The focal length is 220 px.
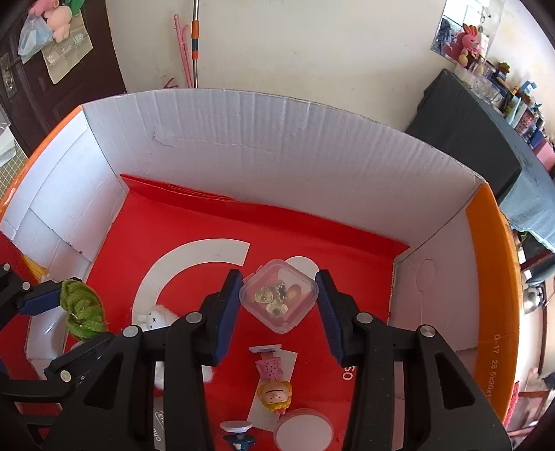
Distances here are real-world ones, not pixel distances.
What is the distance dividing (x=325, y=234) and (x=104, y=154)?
0.661 ft

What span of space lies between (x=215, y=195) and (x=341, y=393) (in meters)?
0.174

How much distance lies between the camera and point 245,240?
170mm

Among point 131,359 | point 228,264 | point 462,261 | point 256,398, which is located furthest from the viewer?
point 228,264

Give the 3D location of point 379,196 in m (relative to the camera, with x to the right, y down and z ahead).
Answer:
(0.060, -0.017, 0.118)

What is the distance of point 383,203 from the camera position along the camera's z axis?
0.399 feet

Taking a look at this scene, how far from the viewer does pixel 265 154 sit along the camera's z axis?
0.120m

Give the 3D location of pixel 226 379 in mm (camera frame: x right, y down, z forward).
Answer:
(-35, 106, 120)

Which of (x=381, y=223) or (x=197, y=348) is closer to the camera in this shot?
(x=197, y=348)

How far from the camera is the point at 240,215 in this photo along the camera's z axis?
169mm

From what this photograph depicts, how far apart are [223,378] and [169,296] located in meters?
0.072

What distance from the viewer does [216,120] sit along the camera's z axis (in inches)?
4.23

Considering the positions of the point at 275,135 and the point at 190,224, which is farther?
the point at 190,224

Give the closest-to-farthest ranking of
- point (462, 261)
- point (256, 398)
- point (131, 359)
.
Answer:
1. point (131, 359)
2. point (462, 261)
3. point (256, 398)

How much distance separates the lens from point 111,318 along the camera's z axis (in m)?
0.128

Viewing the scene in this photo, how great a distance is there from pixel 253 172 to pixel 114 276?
14.7 centimetres

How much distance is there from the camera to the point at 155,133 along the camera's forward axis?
12.0cm

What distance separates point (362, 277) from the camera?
15.8 centimetres

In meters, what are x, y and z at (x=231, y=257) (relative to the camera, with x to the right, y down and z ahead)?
(-0.035, 0.024, 0.164)

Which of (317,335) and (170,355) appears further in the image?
(317,335)

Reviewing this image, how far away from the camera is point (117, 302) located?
0.445ft

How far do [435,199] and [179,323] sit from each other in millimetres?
144

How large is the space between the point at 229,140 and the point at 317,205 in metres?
0.070
